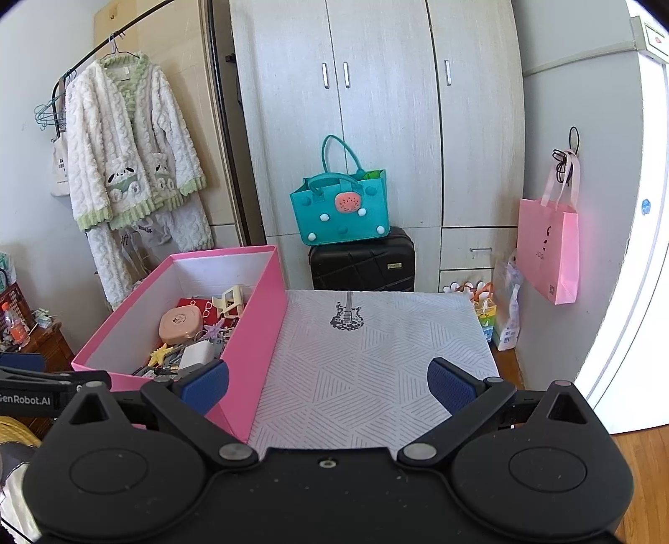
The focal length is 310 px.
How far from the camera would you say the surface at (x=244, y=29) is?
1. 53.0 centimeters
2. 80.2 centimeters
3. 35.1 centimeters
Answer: 2
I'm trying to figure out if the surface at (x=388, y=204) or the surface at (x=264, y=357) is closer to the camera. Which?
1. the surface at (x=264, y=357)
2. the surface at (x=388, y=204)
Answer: 1
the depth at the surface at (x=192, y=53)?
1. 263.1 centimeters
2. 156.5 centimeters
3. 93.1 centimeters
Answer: 3
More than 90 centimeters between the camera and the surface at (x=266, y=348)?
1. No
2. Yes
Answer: 1
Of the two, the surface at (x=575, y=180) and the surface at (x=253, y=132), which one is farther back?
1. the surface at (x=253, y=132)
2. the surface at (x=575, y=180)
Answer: 1
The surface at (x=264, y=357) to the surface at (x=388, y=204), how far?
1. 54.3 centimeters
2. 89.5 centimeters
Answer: 2
